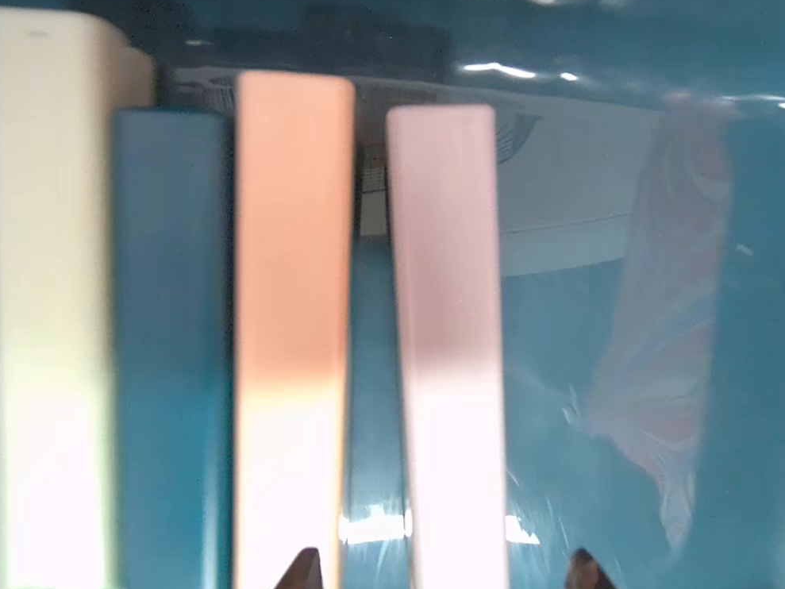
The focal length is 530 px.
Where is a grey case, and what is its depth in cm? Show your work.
Location: (447, 348)
Endpoints: (401, 384), (503, 381)
Apparent size = √((503 - 401)² + (384 - 381)²) = 102 px
True size ≈ 2.7 cm
Distance from the camera = focal length × true size / apparent size = 530 × 2.7 / 102 = 14.0 cm
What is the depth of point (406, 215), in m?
0.133
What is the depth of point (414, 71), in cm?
16.1
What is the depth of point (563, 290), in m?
0.175
